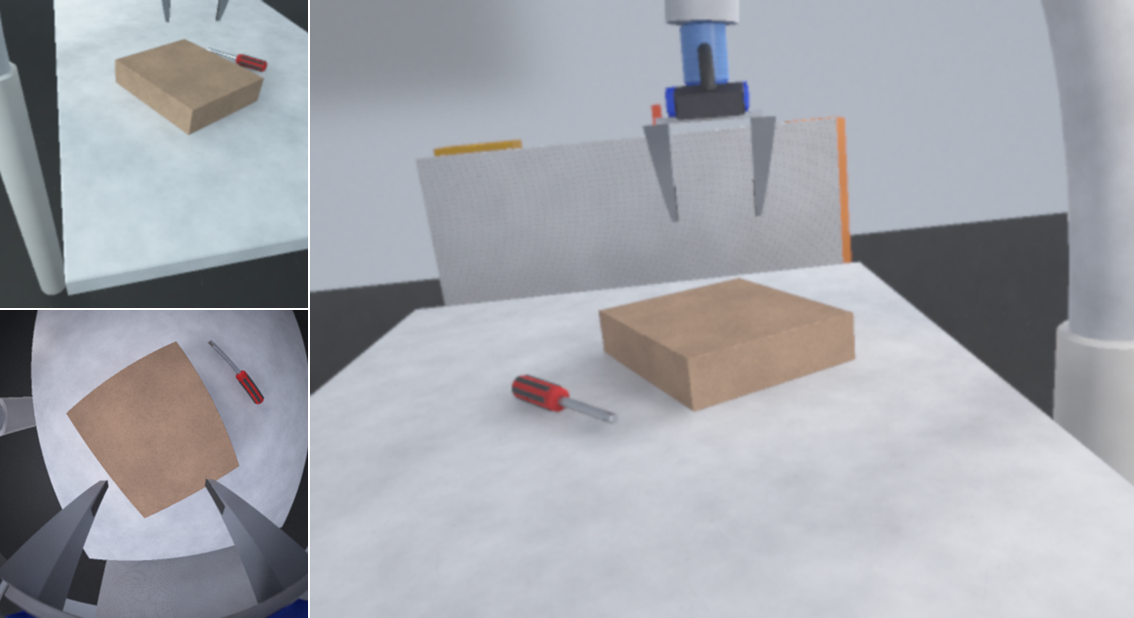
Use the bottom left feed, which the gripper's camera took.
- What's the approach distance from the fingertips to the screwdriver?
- approx. 4.9 inches
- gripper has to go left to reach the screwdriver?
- no
